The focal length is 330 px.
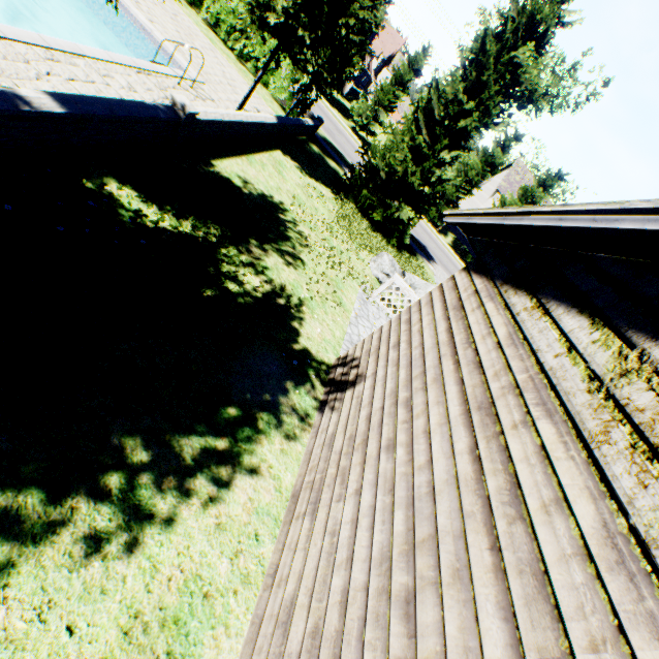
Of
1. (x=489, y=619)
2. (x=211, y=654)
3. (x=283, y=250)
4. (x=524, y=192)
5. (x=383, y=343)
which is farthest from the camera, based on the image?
(x=524, y=192)

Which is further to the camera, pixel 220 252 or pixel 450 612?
pixel 220 252

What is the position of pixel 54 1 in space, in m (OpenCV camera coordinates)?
(-8.44, -10.07, 10.14)

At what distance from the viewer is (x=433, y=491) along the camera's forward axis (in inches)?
113

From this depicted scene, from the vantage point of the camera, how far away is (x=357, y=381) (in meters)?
5.58

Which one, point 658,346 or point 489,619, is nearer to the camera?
point 489,619

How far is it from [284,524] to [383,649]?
2.18 m

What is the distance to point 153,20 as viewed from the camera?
1116cm

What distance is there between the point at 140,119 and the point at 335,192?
10334 mm

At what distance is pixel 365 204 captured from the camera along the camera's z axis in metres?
16.4

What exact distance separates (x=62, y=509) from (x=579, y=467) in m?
4.10

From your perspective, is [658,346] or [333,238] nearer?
[658,346]

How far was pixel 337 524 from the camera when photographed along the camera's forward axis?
3.48 meters

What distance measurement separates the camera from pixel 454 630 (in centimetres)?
203

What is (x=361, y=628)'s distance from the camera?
248cm

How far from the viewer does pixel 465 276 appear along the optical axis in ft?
17.6

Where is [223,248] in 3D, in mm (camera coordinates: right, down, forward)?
(-2146, -1647, 6698)

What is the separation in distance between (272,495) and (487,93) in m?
14.7

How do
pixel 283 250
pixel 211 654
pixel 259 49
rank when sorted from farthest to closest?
pixel 259 49 > pixel 283 250 > pixel 211 654

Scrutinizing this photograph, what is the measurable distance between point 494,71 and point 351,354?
12.7 metres

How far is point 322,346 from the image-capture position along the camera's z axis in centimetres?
729

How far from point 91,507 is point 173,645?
1.40 m

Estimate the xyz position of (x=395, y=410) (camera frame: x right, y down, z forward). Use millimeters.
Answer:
(826, 1019, 4165)
